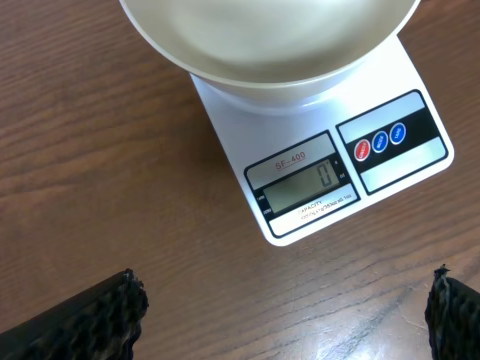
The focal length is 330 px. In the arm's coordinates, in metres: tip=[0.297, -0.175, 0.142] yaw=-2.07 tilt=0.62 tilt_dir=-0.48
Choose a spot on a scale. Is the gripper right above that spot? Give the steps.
Scale: pixel (296, 185)
Spot straight below the gripper: (288, 258)
Offset right in the image ≈ 0.005 m
Offset up in the image ≈ 0.052 m
Image right, in the arm's axes = (cos(yaw), sin(yaw)) = (cos(-2.07), sin(-2.07)) = (-0.479, -0.878)
Image up, in the arm's axes = (-sin(yaw), cos(yaw)) = (0.878, -0.479)
Move = offset right * image right + offset up * image up = 0.005 * (-0.479, -0.878) + 0.052 * (0.878, -0.479) = (0.043, -0.029) m
Goal = tip + move = (0.297, -0.175) + (0.043, -0.029) = (0.340, -0.204) m
Distance to move = sqrt(0.043^2 + (-0.029)^2) = 0.052 m
Lined up (within 0.02 m)? 0.052 >= 0.02, so no
